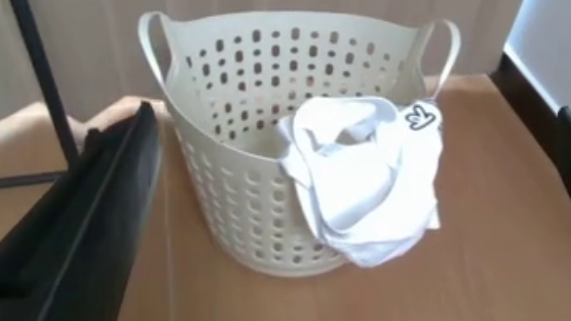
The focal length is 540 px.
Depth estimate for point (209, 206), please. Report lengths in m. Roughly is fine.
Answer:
about 0.84 m
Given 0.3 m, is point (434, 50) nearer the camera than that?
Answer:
no
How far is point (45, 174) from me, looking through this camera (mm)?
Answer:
about 1068 mm
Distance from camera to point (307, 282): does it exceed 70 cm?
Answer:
yes
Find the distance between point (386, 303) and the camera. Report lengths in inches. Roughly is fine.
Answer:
about 35 in
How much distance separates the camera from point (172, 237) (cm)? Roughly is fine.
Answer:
about 99 cm
